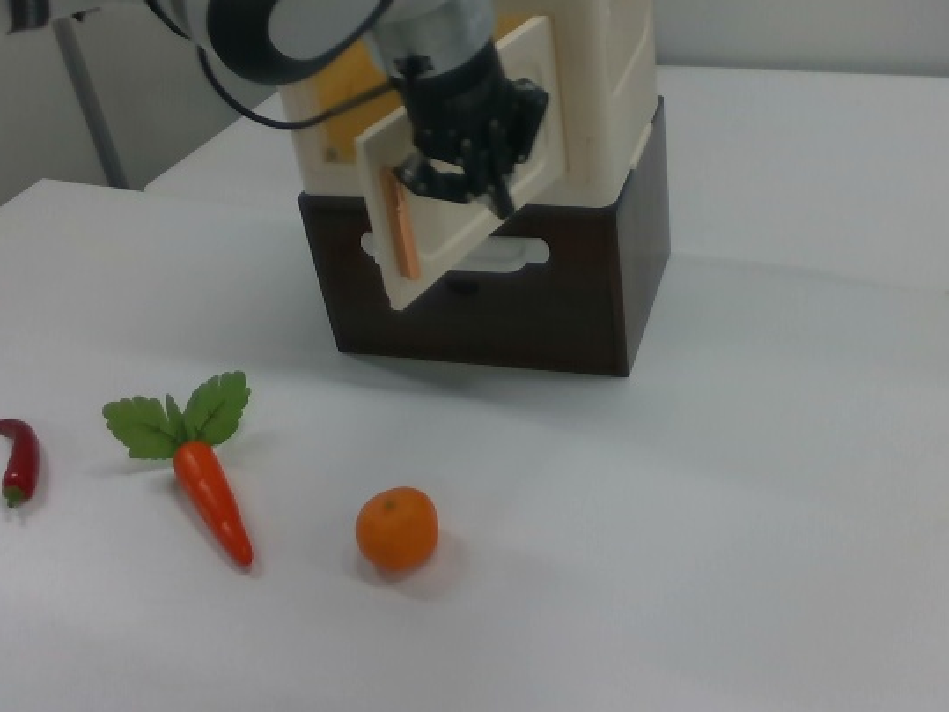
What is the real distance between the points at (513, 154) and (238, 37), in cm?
28.1
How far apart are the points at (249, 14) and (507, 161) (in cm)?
27.9
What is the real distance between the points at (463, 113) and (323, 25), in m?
0.151
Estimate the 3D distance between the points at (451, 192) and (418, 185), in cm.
3.3
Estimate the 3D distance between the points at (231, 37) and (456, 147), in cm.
22.4
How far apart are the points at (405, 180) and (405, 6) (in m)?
0.161
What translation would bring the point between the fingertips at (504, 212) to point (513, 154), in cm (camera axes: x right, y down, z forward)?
0.6, -4.1, -4.1
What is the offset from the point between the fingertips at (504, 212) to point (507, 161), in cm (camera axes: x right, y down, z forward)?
0.2, -3.5, -4.8
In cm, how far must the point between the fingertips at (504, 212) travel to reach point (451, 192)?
7.6
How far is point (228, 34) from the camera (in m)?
0.572
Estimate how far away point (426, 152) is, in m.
0.752
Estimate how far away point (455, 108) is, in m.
0.711
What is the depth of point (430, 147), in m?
0.750
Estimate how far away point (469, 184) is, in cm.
80.2
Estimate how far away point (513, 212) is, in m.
0.839
